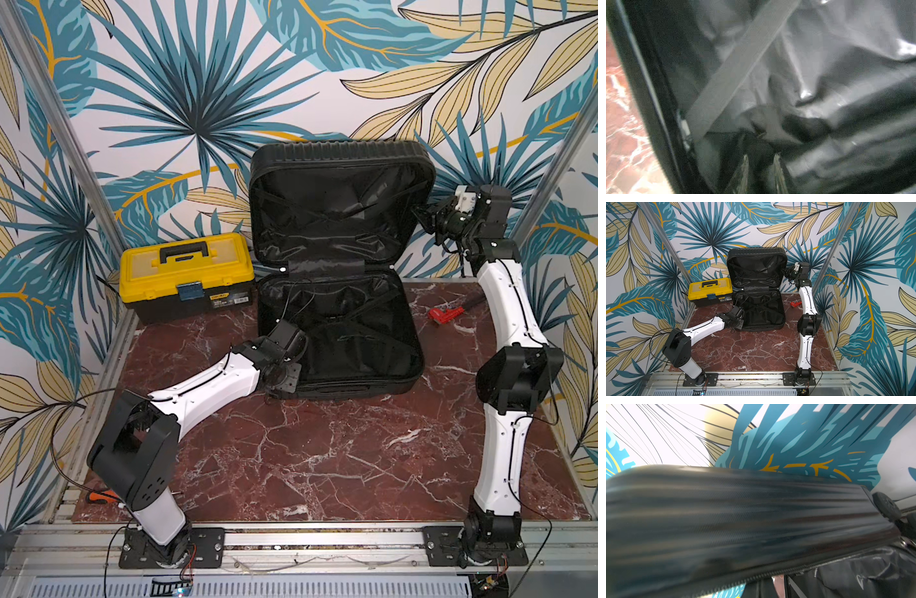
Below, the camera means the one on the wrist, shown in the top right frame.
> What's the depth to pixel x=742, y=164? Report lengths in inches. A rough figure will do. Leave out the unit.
3
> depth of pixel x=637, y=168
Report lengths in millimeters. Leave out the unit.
187
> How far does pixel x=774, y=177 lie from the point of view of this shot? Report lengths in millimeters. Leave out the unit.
128
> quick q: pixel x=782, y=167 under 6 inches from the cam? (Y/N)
Y
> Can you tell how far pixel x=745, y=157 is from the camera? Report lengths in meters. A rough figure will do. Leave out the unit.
0.09
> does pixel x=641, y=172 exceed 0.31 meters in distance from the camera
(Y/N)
N
